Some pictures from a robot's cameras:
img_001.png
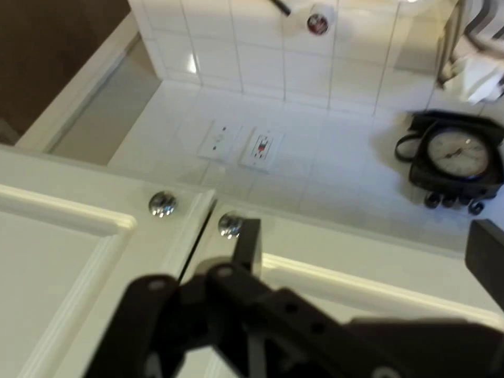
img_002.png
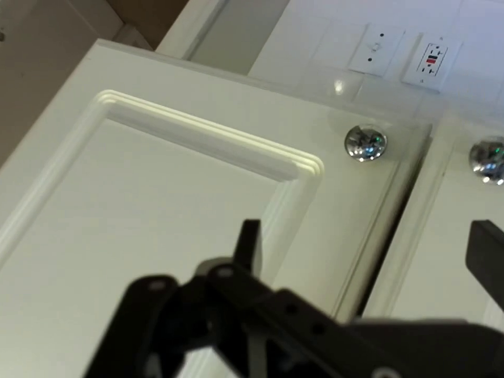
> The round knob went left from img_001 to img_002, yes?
no
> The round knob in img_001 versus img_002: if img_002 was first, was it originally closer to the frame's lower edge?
no
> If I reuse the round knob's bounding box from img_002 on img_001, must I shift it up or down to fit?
down
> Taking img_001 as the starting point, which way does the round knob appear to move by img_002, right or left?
right
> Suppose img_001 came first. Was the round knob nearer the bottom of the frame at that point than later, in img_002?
yes
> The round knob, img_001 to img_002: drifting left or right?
right
